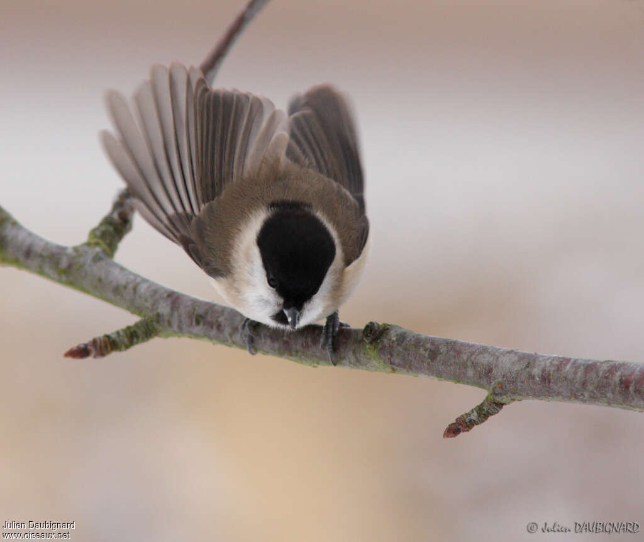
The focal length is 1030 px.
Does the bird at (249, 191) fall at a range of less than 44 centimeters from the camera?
Yes.
